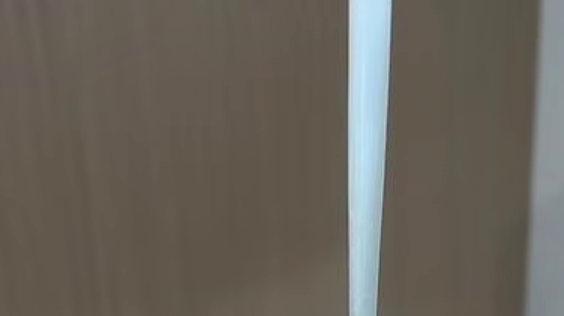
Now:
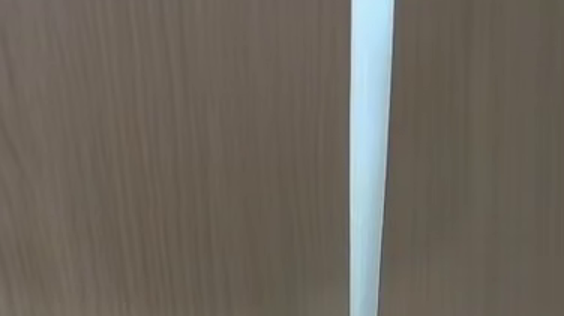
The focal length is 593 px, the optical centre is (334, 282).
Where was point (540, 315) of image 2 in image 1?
[458, 305]
